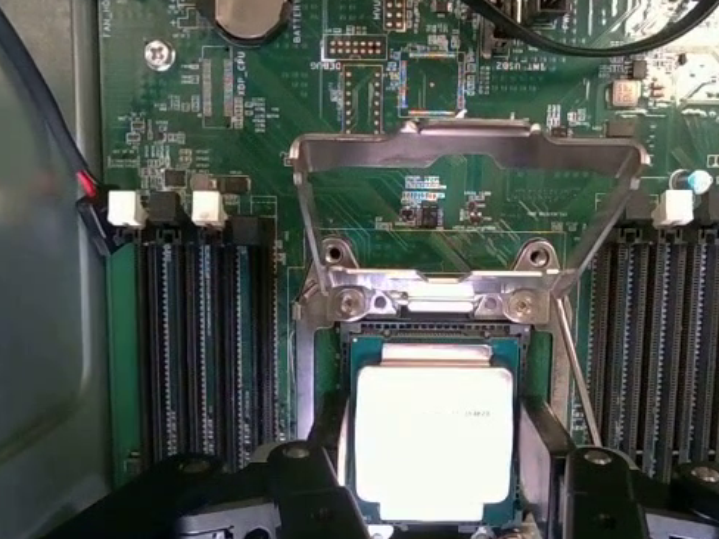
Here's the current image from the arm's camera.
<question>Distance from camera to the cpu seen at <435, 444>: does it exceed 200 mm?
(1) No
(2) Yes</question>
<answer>(1) No</answer>
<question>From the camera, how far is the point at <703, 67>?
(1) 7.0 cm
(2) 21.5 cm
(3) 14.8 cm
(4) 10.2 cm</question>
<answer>(3) 14.8 cm</answer>
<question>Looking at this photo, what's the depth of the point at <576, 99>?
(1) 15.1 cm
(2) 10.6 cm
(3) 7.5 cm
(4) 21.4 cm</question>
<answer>(1) 15.1 cm</answer>
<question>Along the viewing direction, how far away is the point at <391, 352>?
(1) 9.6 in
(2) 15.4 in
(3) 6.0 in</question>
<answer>(3) 6.0 in</answer>
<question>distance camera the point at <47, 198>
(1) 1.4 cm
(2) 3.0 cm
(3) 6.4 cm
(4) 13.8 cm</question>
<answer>(4) 13.8 cm</answer>
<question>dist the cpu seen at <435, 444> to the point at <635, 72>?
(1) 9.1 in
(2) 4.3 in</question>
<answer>(2) 4.3 in</answer>
